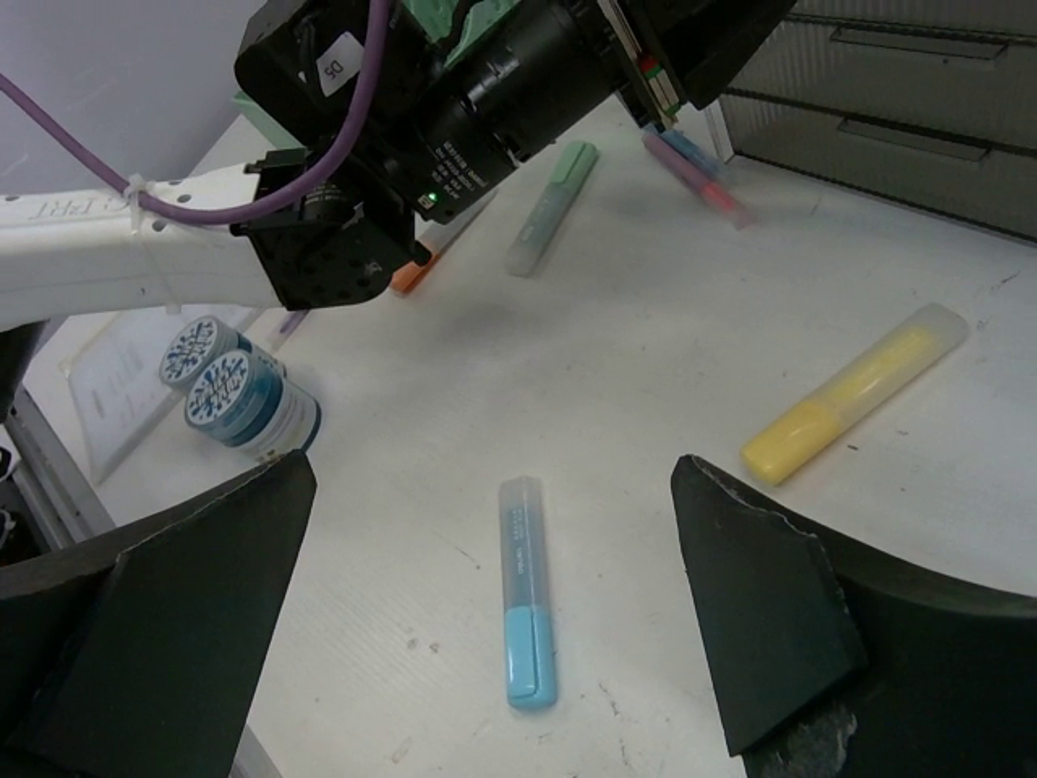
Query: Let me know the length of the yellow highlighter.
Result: 4.7 inches
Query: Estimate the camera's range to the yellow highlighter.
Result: 11.5 inches
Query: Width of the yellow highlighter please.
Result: 0.9 inches
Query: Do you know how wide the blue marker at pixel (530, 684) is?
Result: 0.8 inches
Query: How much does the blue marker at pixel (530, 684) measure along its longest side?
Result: 4.6 inches
